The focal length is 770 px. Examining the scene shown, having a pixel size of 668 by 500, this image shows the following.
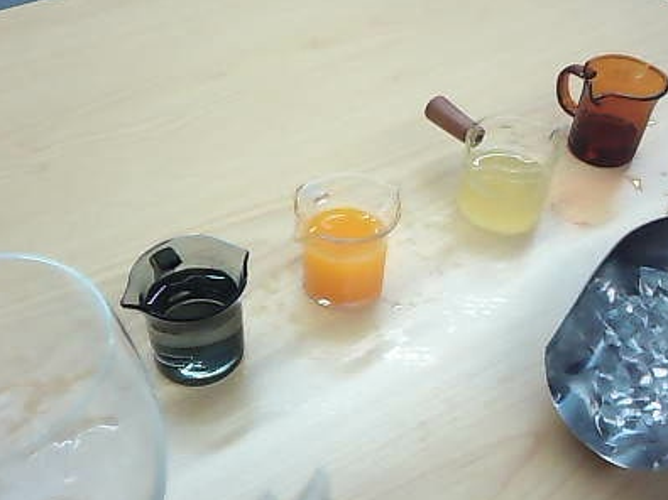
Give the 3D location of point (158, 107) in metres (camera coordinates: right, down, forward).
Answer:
(-0.136, -0.111, 0.595)

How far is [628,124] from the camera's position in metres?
0.532

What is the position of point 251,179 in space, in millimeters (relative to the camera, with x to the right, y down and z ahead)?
(-58, -49, 538)

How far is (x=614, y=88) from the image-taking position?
551 mm

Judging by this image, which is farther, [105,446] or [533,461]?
[533,461]

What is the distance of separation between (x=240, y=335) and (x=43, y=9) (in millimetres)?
433

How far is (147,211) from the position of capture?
511 mm

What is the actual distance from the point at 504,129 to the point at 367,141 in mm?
105

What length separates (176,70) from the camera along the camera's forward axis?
63.3 centimetres

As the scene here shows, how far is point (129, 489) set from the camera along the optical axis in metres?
0.212

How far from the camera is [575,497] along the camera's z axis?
0.375 m

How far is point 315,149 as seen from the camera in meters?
0.565

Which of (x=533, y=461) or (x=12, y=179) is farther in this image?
(x=12, y=179)

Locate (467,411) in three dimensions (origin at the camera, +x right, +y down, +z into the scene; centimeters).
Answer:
(7.1, 8.6, 40.9)

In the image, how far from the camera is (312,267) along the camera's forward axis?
1.461ft

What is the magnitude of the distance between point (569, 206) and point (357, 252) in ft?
0.595

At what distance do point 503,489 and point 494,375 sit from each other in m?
0.068

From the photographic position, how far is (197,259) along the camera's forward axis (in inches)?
16.11

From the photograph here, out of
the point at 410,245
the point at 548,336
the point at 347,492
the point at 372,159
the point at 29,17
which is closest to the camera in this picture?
the point at 347,492

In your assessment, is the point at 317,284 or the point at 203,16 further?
the point at 203,16

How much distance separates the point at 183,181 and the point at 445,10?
332 millimetres

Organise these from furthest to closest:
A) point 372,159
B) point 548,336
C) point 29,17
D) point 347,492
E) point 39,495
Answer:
point 29,17 > point 372,159 > point 548,336 > point 347,492 > point 39,495

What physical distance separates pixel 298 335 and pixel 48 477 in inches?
9.87
